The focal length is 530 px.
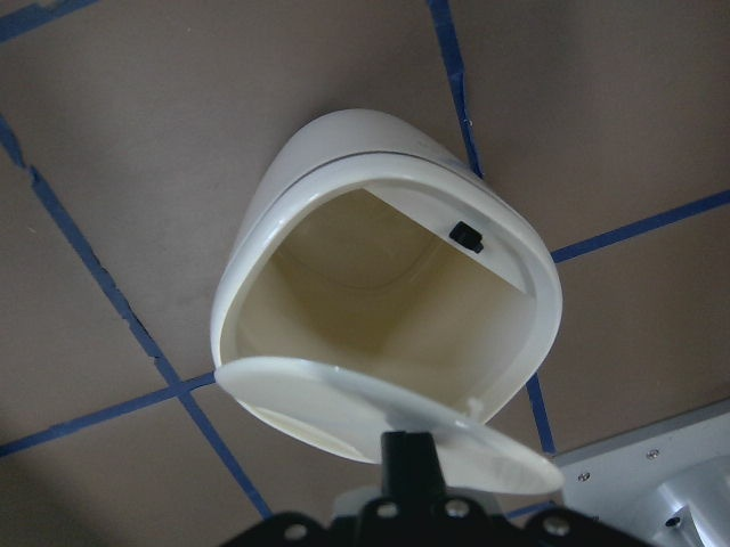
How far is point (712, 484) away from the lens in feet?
1.463

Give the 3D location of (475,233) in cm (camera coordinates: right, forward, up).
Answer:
(3.9, 19.7, 1.4)

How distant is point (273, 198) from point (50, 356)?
0.251 metres

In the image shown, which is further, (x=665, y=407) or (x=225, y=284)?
(x=665, y=407)

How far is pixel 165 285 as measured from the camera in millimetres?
335

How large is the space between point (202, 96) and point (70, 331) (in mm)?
181

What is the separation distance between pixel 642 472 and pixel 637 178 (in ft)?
0.880

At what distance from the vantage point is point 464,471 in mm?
174

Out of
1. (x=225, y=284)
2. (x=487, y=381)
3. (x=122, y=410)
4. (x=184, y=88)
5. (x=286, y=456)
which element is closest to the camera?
(x=225, y=284)

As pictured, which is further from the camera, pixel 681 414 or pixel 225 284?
pixel 681 414

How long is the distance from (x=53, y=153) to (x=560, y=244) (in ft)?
1.016

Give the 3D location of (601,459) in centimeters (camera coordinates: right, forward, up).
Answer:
(19.1, 43.7, -15.8)

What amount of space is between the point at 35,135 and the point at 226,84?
10.7cm

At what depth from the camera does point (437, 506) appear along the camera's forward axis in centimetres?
11.4

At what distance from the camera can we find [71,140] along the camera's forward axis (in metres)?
0.287

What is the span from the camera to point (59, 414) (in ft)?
1.230

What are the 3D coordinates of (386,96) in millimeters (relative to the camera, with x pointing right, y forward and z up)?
(8, 293, 97)

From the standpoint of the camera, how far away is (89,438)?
1.272 ft

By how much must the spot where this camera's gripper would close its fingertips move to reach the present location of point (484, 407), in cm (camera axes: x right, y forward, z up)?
(3.7, 6.6, 0.1)

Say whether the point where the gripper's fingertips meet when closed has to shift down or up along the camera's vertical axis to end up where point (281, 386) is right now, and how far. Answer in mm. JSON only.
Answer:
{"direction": "up", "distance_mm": 23}

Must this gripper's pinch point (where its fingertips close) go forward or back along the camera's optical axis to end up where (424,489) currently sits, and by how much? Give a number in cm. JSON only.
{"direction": "back", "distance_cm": 3.6}

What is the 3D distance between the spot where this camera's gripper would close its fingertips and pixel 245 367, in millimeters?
58

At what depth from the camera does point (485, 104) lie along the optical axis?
300 mm

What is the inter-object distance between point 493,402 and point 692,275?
23.2 centimetres

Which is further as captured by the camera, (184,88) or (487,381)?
(184,88)

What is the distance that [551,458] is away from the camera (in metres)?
0.443

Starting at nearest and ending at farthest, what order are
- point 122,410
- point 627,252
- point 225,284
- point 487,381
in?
point 225,284
point 487,381
point 627,252
point 122,410
